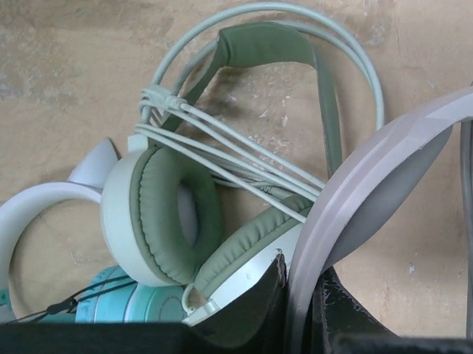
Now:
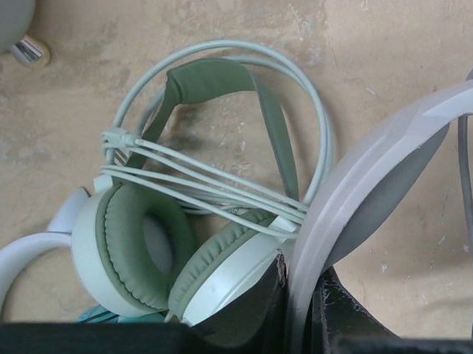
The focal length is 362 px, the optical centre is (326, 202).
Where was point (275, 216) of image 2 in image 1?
[312, 203]
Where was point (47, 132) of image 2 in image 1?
[76, 74]
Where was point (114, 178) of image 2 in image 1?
[149, 139]
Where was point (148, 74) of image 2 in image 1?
[195, 29]
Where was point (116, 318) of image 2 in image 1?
[133, 284]
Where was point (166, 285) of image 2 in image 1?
[196, 263]
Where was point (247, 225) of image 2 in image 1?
[289, 213]
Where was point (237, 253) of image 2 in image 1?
[276, 243]
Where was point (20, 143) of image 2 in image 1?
[46, 80]
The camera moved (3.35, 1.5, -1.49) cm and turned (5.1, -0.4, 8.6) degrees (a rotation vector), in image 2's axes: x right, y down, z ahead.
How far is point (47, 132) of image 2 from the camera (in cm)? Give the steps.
Match in image 1: (76, 74)
Lens distortion: small
Corrected for the turn = (76, 74) rotated by (-5.1, 0.4, -8.6) degrees = (72, 147)
Parallax in x = 72 - 47 = 25 px
Pixels from centre = 72 - 326 = -254 px
Depth = (focal length × move right - pixels from centre × move ahead) / parallax = (362 × 3.35 - (-254) × (-1.49)) / 25 = (1212.7 - 378.46) / 25 = 834.24 / 25 = 33.4 cm
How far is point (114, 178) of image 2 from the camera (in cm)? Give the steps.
Match in image 1: (149, 139)
Lens distortion: small
Corrected for the turn = (149, 139) rotated by (-5.1, 0.4, -8.6) degrees = (149, 198)
Parallax in x = 149 - 114 = 35 px
Pixels from centre = 149 - 326 = -177 px
Depth = (focal length × move right - pixels from centre × move ahead) / parallax = (362 × 3.35 - (-177) × (-1.49)) / 35 = (1212.7 - 263.73) / 35 = 948.97 / 35 = 27.1 cm
